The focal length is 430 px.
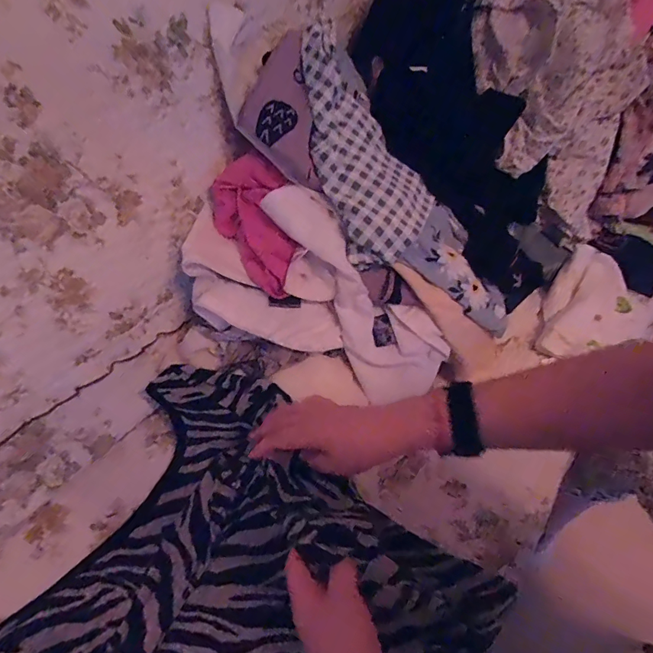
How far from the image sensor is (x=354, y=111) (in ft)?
1.86

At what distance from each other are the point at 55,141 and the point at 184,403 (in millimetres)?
317

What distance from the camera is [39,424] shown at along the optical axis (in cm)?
51.0

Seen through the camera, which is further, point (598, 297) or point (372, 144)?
point (598, 297)

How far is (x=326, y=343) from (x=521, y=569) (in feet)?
1.79

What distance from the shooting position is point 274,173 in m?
0.57

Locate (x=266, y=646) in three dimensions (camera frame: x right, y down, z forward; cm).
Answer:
(-6.1, 32.4, 43.7)

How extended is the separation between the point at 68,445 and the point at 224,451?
0.633 ft

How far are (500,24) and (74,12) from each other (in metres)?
0.60

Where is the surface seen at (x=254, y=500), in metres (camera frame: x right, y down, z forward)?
(-0.085, 0.205, 0.510)

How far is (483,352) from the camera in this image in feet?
2.04

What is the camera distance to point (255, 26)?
1.788 ft

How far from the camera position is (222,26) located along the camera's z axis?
50.9cm

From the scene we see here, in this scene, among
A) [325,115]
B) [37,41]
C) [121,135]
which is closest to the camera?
[37,41]

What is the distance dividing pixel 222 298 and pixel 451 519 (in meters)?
0.38

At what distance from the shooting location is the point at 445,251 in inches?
22.70

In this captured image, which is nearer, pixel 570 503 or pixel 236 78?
pixel 236 78

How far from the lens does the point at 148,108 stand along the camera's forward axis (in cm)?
49.2

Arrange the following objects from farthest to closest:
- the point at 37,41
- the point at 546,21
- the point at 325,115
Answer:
the point at 546,21 → the point at 325,115 → the point at 37,41

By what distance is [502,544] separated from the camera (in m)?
0.51

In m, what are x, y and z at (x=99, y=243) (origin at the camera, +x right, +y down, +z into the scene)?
(-0.259, -0.095, 0.492)

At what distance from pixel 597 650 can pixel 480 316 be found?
55.4cm

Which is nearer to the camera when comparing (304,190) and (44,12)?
(44,12)
